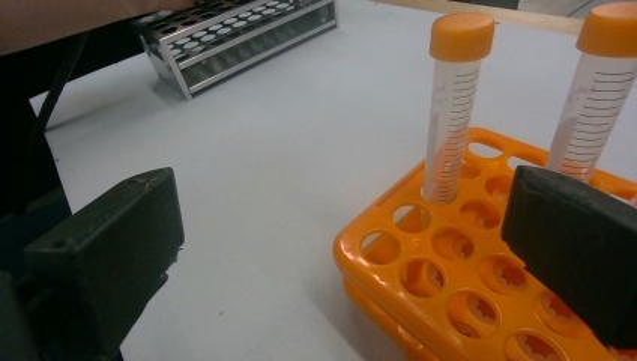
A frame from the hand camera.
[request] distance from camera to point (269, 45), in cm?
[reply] 41.9
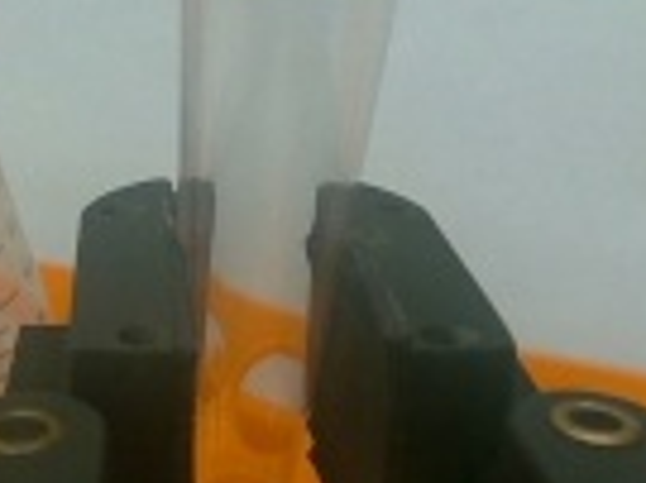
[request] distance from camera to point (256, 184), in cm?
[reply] 7.3
